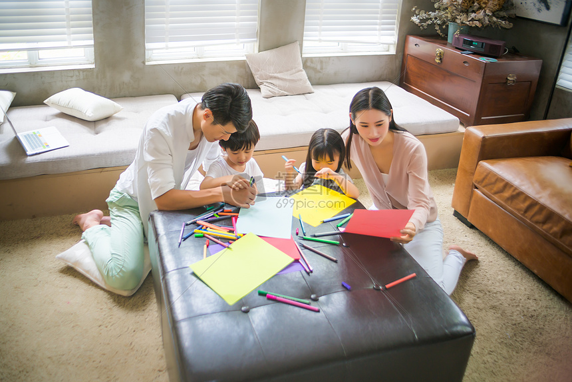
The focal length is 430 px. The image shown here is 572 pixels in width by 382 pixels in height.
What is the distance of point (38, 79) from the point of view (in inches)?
113

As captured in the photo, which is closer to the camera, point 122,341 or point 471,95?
point 122,341

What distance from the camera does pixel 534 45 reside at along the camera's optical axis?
3.05 metres

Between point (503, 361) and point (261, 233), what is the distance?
104 cm

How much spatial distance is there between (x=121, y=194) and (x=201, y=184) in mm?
519

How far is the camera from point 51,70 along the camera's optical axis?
2.88 metres

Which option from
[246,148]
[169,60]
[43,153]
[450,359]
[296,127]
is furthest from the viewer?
[169,60]

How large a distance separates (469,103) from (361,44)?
3.83 ft

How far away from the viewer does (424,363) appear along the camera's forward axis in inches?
43.6

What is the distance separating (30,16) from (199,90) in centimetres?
116

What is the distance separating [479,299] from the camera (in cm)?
192

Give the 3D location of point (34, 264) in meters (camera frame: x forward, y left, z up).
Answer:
(2.03, 1.18, -0.35)

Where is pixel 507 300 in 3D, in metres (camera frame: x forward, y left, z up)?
(1.92, -0.99, -0.49)

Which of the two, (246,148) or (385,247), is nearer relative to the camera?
(385,247)

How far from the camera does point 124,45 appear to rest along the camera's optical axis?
2986 millimetres

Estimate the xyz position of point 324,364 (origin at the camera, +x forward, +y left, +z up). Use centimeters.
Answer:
(101, -9, -41)

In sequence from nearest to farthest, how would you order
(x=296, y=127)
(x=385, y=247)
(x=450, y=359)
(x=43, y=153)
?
(x=450, y=359) → (x=385, y=247) → (x=43, y=153) → (x=296, y=127)

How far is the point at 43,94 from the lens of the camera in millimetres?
2910

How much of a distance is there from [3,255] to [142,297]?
2.59ft

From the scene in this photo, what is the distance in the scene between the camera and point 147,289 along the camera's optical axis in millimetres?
1912

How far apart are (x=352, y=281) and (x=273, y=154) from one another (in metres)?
1.54

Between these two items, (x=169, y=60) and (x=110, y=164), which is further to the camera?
(x=169, y=60)

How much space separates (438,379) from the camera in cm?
115
